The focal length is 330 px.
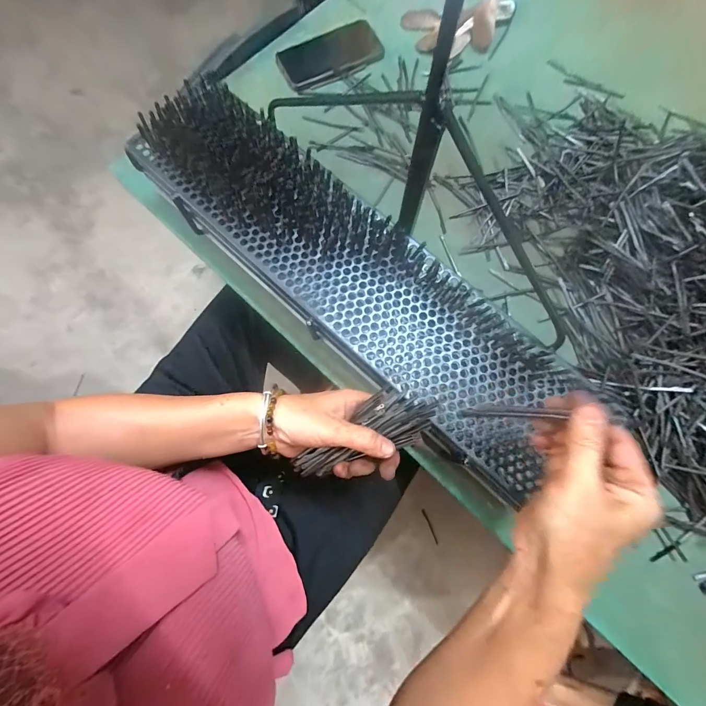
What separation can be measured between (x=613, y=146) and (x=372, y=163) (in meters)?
0.348

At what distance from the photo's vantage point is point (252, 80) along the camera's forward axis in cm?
54.3

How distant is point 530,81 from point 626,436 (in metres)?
0.567

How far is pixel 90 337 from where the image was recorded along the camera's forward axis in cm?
106.9

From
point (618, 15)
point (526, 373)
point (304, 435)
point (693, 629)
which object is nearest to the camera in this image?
point (304, 435)

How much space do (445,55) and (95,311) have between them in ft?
4.061

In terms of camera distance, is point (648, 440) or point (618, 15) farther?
point (618, 15)

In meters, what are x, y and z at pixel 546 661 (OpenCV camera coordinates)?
(0.119, 0.190, 0.205)

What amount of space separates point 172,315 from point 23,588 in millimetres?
981

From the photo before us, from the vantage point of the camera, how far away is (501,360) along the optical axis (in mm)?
341

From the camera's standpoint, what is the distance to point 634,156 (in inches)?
18.43

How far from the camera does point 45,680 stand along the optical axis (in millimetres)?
151

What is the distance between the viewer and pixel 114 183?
113.3cm

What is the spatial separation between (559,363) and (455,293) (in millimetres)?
126

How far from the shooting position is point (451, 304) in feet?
1.154

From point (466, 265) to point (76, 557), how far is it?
1.573 feet

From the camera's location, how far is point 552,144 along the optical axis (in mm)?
493

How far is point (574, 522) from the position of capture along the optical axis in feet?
0.680

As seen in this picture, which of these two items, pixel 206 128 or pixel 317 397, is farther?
pixel 206 128

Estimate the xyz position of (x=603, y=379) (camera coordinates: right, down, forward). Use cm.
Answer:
(31.3, 3.3, 41.4)

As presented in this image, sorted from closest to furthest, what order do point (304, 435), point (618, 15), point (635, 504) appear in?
point (635, 504)
point (304, 435)
point (618, 15)

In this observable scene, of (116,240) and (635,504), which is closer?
(635,504)

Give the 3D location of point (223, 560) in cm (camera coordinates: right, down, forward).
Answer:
(-10.0, 16.0, 25.7)
